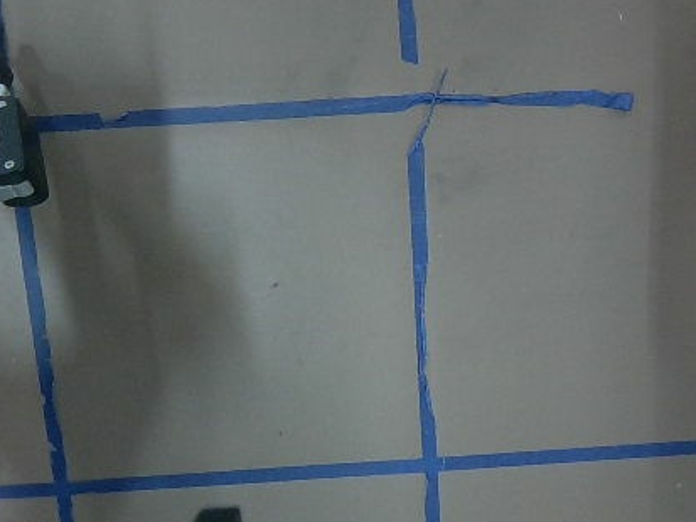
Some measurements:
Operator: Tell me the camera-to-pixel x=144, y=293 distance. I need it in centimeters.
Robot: 50.5 cm
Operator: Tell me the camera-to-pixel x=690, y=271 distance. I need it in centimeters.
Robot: 48.2 cm
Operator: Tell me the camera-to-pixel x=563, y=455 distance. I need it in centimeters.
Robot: 51.1 cm
